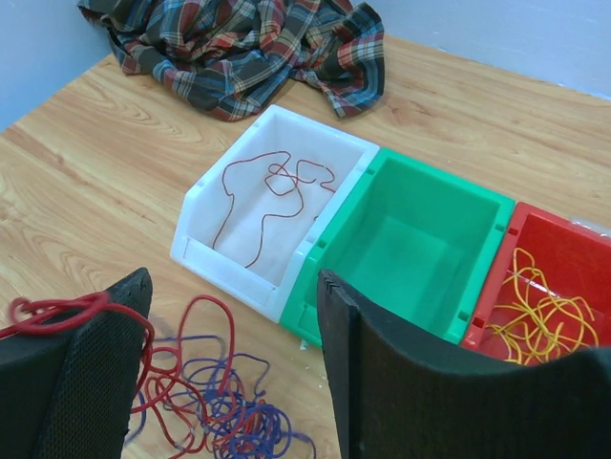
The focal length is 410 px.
[request] To slide the red plastic bin at column 599, row 270 to the nearest side edge of the photo, which way should it move, left or right?
[reply] right
[request] If the camera pans right, will the red plastic bin at column 599, row 270 drift toward the middle of the frame?
[reply] yes
